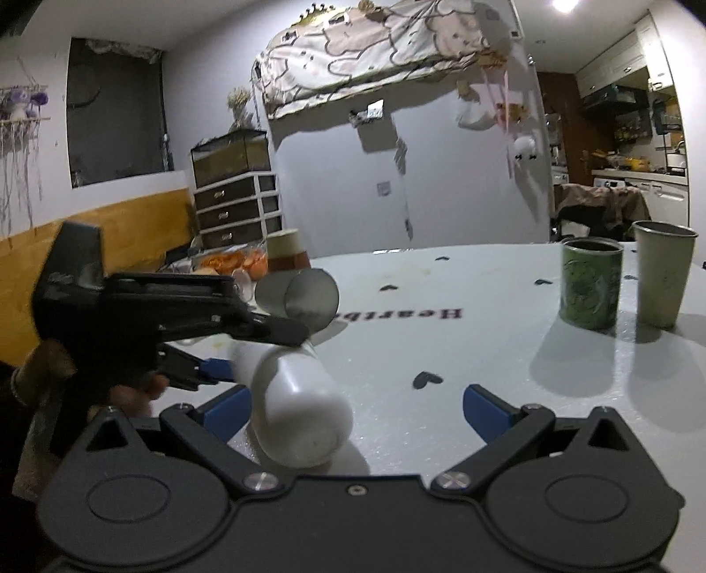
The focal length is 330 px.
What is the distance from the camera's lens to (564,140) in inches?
100.76

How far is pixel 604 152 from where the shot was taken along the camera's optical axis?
2306 mm

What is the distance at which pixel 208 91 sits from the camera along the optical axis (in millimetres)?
1266

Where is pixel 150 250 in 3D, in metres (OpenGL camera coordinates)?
(-0.968, 0.260, -1.278)

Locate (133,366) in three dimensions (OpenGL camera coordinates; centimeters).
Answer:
(-12.1, -3.2, -14.3)

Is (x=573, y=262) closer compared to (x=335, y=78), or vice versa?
(x=573, y=262)

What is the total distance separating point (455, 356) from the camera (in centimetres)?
29.1

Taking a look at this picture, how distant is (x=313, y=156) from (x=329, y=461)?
132.7 centimetres

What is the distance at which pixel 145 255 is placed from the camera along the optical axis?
49.27 inches

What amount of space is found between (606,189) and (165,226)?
76.95 inches

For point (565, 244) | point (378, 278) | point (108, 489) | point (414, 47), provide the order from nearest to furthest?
point (108, 489) < point (565, 244) < point (378, 278) < point (414, 47)

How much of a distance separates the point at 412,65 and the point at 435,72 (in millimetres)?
91

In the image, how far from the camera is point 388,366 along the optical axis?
0.966 ft

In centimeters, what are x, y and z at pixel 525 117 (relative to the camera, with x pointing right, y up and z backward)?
(62.2, 71.3, -97.5)

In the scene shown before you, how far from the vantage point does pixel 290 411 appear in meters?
0.143

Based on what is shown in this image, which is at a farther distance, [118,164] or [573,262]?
[118,164]

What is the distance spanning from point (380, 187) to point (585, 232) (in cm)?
84.2

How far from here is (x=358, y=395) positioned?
0.261 metres

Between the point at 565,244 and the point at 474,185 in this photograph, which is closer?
the point at 565,244

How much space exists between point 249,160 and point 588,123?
10.721 ft

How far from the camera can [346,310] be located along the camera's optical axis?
44.4 cm

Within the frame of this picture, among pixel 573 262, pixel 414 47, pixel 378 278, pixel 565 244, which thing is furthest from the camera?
pixel 414 47

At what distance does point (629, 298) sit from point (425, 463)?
35.0cm
